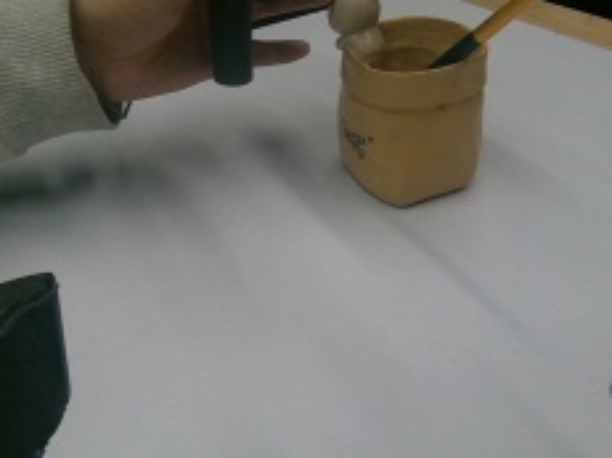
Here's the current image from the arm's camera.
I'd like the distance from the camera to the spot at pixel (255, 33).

Depth: 56.5 cm.

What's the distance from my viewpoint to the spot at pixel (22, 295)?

I'd estimate 7.6 cm.

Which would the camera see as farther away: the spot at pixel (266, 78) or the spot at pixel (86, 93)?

I think the spot at pixel (266, 78).

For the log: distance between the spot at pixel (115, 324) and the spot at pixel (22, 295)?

Close to 19.7 cm.

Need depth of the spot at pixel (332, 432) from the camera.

20.9 cm.

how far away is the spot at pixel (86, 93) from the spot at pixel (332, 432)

Estimated: 21.0 cm.

